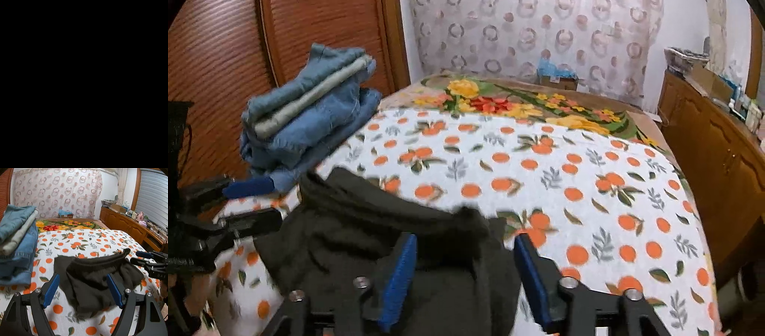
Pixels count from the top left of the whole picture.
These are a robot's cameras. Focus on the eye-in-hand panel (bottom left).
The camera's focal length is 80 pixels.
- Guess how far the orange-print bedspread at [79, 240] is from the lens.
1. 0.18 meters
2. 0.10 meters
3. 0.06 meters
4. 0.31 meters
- 4. 0.31 meters
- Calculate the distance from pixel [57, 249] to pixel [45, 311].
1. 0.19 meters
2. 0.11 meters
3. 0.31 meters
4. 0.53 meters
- 1. 0.19 meters
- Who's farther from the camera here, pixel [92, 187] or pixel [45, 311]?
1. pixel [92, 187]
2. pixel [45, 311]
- 1. pixel [92, 187]
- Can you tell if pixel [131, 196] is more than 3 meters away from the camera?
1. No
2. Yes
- 1. No
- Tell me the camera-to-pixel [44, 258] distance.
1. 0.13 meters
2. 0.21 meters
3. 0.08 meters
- 2. 0.21 meters
